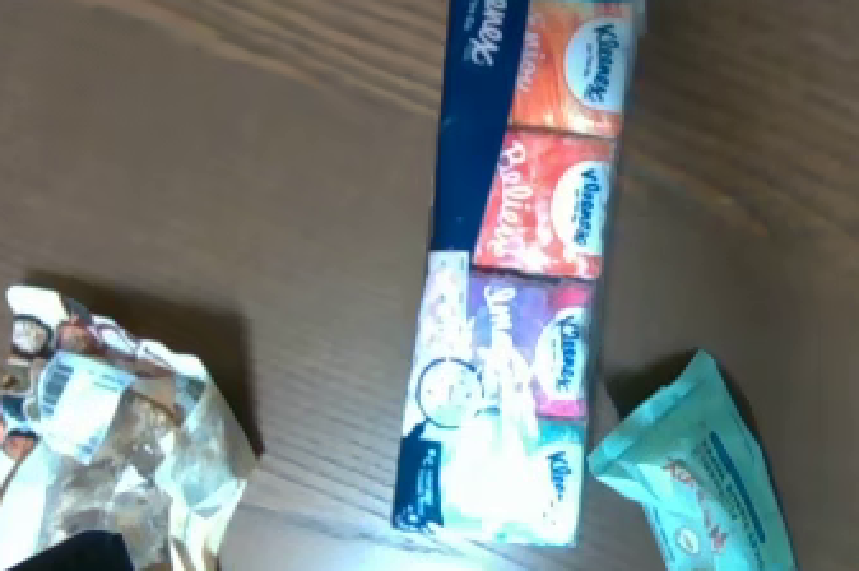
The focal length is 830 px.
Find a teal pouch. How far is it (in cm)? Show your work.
Location: (679, 457)
Edge pixels: (659, 546), (769, 481)
Size in the image = sqrt((769 - 659)^2 + (546 - 481)^2) = 128 px
True size: about 5.5 cm
Depth = focal length * true size / size in the image = 830 * 5.5 / 128 = 35.7 cm
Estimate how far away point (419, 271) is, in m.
0.379
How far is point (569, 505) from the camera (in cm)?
32.7
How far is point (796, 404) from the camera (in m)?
0.382
